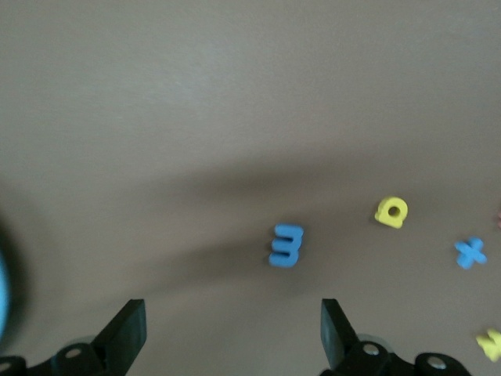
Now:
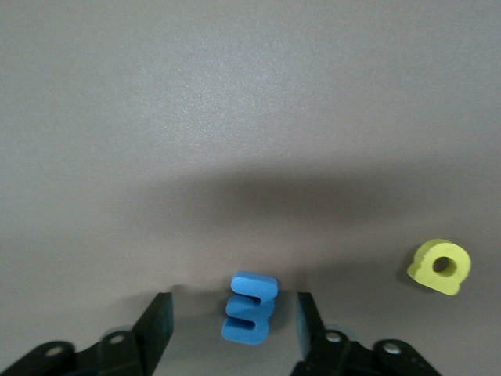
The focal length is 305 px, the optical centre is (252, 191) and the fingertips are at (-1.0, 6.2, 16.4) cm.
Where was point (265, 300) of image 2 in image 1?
[296, 239]
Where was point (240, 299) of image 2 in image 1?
[280, 240]
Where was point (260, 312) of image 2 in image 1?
[292, 246]
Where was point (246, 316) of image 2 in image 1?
[284, 250]
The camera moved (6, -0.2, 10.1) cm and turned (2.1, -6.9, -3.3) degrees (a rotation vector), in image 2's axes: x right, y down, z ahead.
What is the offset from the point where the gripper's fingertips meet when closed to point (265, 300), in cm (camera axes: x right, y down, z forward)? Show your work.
Match in image 1: (296, 239)
Lens distortion: small
Corrected for the turn = (296, 239) rotated by (-2.1, 6.9, 3.3) degrees = (331, 255)
Disparity in x = 331 - 265 = 66 px
Pixels from centre = 331 - 252 = 79 px
Depth = (focal length × move right - pixels from centre × move ahead) / disparity = (305 × 6 - 79 × 10.1) / 66 = (1830 - 797.9) / 66 = 1032.1 / 66 = 15.6 cm
Right of the camera = (x - centre x) × depth / focal length = (265 - 252) × 15.6 / 305 = 0.7 cm
Down from the camera = (y - centre y) × depth / focal length = (300 - 191) × 15.6 / 305 = 5.6 cm
Offset = (right, down, depth) - fingertips = (0.7, 5.6, 15.6) - (-1.0, 6.2, 16.4) = (1.7, -0.6, -0.8) cm
Is that point where the fingertips would close? yes
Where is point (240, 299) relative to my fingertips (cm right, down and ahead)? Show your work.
Match in image 1: (280, 240)
Lens distortion: small
Corrected for the turn = (280, 240) rotated by (-2.1, 6.9, 3.3) degrees = (315, 255)
Disparity in x = 315 - 240 = 75 px
Pixels from centre = 315 - 252 = 63 px
Depth = (focal length × move right - pixels from centre × move ahead) / disparity = (305 × 6 - 63 × 10.1) / 75 = (1830 - 636.3) / 75 = 1193.7 / 75 = 15.9 cm
Right of the camera = (x - centre x) × depth / focal length = (240 - 252) × 15.9 / 305 = -0.6 cm
Down from the camera = (y - centre y) × depth / focal length = (299 - 191) × 15.9 / 305 = 5.6 cm
Offset = (right, down, depth) - fingertips = (-0.6, 5.6, 15.9) - (-1.0, 6.2, 16.4) = (0.4, -0.6, -0.5) cm
Is that point where the fingertips would close? yes
